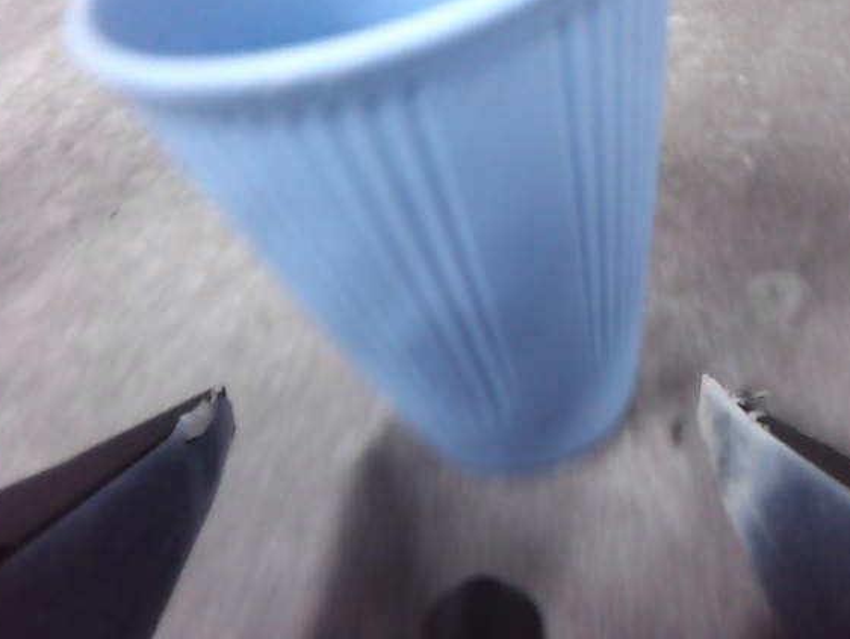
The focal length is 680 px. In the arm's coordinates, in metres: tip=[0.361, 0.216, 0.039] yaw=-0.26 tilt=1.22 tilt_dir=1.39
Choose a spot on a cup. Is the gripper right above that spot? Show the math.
Cup: pixel (433, 202)
Going straight down, the gripper lands at: (485, 446)
Gap right in the image ≈ 0.007 m (measured parallel to the ground, though from here the point appears left of the landing spot)
Gap up in the image ≈ -0.019 m (measured parallel to the ground, though from here the point appears above the landing spot)
Image right, in the arm's axes = (cos(yaw), sin(yaw)) = (cos(-0.26), sin(-0.26)) = (0.966, -0.257)
Image up, in the arm's axes = (-sin(yaw), cos(yaw)) = (0.257, 0.966)
Move = gap right × image right + gap up × image up = 0.007 × (0.966, -0.257) + (-0.019) × (0.257, 0.966) = (0.002, -0.020) m
New position = tip + move = (0.361, 0.216) + (0.002, -0.020) = (0.363, 0.196) m
Length of the move = √(0.002² + (-0.020)²) = 0.02010 m
Lined up (within 0.02 m)? 0.02010 ≥ 0.02, so no
